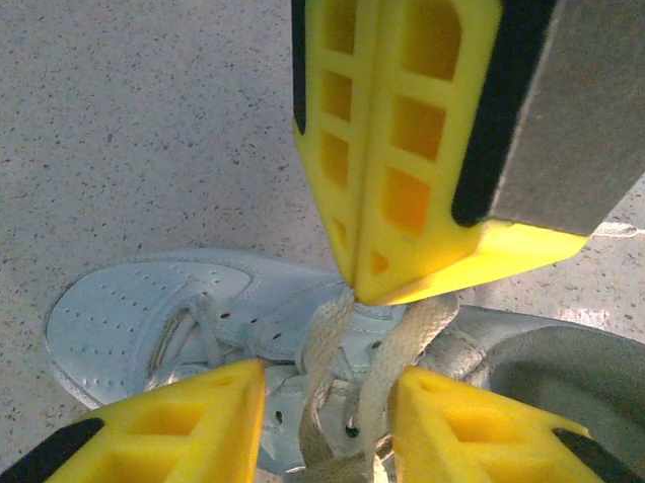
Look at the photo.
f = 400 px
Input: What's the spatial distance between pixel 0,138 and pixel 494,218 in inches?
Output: 14.0 inches
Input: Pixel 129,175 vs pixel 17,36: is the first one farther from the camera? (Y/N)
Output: N
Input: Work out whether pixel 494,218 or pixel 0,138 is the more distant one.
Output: pixel 0,138
